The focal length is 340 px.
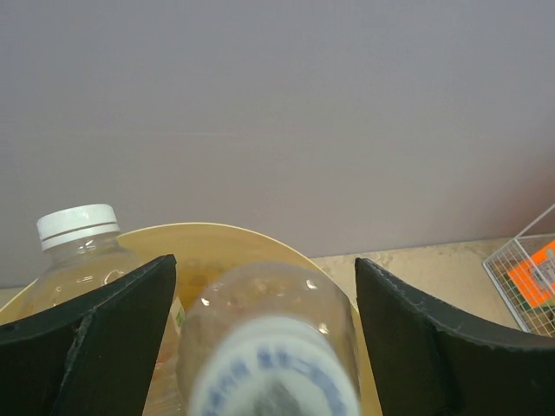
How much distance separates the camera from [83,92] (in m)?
0.264

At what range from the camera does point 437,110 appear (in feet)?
1.196

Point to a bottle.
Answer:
[270, 339]

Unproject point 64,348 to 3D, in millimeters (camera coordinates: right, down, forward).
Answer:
(-48, 30, 73)

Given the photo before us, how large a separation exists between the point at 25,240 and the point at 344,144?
370mm

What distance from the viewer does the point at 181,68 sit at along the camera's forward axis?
0.269m

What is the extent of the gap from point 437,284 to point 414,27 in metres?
0.415

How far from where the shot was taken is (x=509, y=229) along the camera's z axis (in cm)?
63.9

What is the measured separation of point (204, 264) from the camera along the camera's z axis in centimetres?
28.1

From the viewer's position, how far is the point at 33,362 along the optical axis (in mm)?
64

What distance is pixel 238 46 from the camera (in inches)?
10.46

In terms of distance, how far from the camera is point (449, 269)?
58.2cm

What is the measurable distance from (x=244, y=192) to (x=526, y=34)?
0.321m

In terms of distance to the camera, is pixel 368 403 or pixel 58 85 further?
pixel 58 85

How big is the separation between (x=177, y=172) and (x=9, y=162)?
0.143 m

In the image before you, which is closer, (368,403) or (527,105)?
(368,403)

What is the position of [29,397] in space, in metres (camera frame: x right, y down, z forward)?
(-0.048, 0.035, 0.064)

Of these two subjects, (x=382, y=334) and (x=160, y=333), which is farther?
(x=160, y=333)

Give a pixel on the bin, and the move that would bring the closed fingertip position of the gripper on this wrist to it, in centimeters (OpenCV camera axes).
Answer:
[218, 232], offset (-4.0, -0.8, 10.5)
